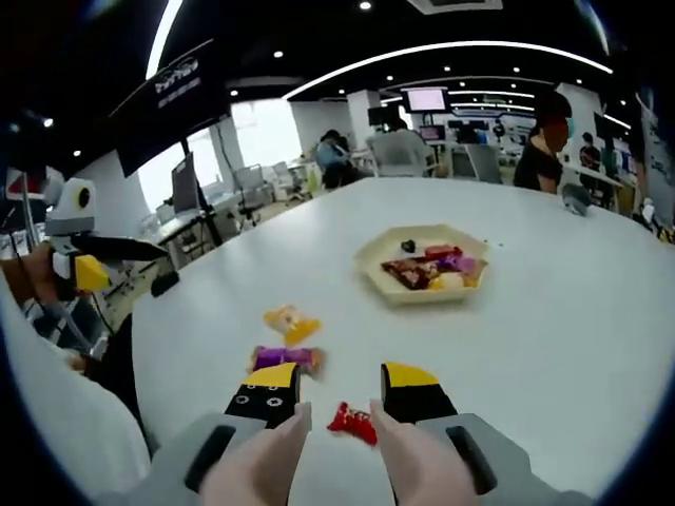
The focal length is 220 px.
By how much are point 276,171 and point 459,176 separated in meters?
3.768

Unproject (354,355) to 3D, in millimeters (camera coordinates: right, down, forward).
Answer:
(14, 102, 225)

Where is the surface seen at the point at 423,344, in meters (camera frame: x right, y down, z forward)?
(0.089, 0.090, 0.218)

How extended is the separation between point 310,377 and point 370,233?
0.353 m

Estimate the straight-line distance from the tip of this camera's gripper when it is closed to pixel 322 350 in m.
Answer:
0.119

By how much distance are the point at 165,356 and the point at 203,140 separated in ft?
16.434

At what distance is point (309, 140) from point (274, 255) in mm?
5769

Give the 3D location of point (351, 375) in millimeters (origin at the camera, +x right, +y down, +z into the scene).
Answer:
(10, 116, 204)

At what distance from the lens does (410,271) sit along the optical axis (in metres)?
0.309

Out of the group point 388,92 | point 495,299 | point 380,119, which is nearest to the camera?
point 495,299

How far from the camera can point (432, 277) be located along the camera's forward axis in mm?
295

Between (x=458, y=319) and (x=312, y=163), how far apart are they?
405.8 centimetres

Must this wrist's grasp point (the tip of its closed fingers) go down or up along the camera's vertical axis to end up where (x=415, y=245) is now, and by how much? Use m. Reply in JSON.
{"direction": "up", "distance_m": 0.082}

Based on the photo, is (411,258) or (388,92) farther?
(388,92)

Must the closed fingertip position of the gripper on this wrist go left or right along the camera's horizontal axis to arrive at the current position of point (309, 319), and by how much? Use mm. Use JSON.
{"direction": "left", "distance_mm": 52}

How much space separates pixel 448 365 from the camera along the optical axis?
187mm

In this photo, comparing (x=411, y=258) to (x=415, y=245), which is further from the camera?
(x=415, y=245)

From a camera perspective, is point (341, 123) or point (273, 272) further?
point (341, 123)

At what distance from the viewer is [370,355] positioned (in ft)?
0.727

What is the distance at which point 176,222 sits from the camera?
726 millimetres

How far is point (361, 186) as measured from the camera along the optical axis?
987 millimetres

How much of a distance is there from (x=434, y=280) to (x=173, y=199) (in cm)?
113.9

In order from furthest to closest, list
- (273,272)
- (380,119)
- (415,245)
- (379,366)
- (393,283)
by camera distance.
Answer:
(380,119)
(273,272)
(415,245)
(393,283)
(379,366)

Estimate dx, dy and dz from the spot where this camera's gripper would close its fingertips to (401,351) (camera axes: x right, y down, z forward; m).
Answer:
(0.052, 0.041, 0.090)

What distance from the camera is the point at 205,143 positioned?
360.5 cm

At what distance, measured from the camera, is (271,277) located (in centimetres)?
40.5

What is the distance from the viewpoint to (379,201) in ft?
2.314
